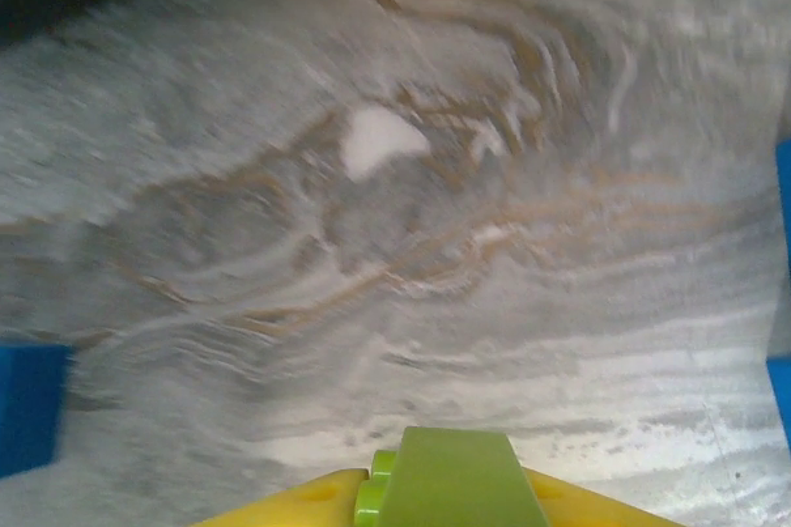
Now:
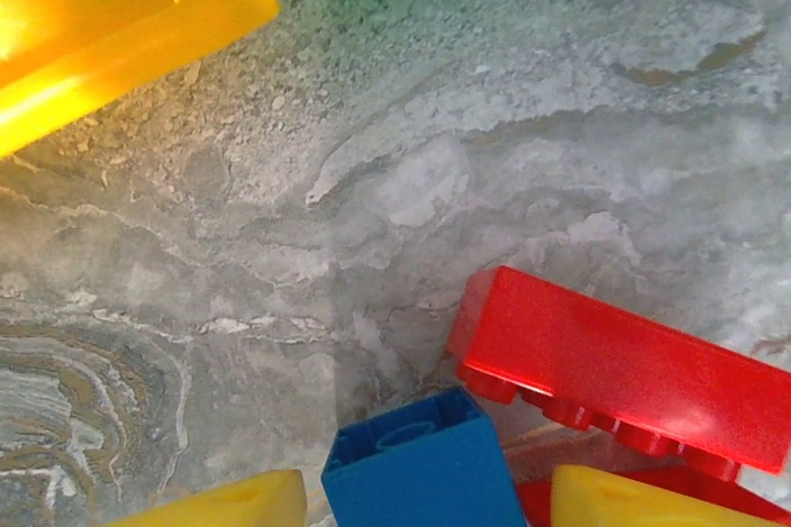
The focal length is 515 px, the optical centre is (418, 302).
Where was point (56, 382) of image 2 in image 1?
[508, 46]
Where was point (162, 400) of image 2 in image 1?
[604, 82]
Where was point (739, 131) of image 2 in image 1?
out of view
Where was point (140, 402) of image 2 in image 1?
[582, 79]
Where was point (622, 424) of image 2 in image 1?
out of view
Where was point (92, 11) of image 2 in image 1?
out of view
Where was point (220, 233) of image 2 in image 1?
out of view
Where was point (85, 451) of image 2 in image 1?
[520, 118]
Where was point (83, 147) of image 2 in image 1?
out of view
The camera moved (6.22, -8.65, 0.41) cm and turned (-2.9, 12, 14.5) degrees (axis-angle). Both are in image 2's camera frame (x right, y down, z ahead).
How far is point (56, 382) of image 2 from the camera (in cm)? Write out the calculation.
In image 1: (508, 46)
Lens distortion: small
With the camera's turn undone = (508, 46) rotated by (2.9, -12, -14.5) degrees = (329, 12)
Disparity in y = 12 − 382 = -370 px
Pixels from centre = 12 − 302 = -290 px
Depth = (focal length × move down − pixels from centre × move ahead) ÷ disparity = (515 × (-8.65) − (-290) × 0.41) ÷ (-370) = (-4454.75 − (-118.9)) ÷ (-370) = -4335.85 ÷ (-370) = 11.7 cm
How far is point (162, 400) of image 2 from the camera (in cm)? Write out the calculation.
In image 1: (604, 82)
Lens distortion: small
With the camera's turn undone = (604, 82) rotated by (2.9, -12, -14.5) degrees = (431, 34)
Disparity in y = 34 − 400 = -366 px
Pixels from centre = 34 − 302 = -268 px
Depth = (focal length × move down − pixels from centre × move ahead) ÷ disparity = (515 × (-8.65) − (-268) × 0.41) ÷ (-366) = (-4454.75 − (-109.88)) ÷ (-366) = -4344.87 ÷ (-366) = 11.9 cm
